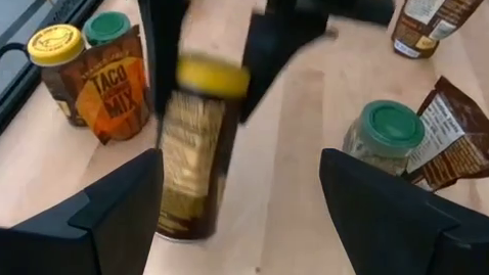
Q1. Does the green-lidded jar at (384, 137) sit sideways between the yellow lid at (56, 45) and the image's left edge?
A1. No.

Q2. After rotating the image 360 degrees, does the yellow lid appear to the left of the green-lidded jar?
A2. Yes.

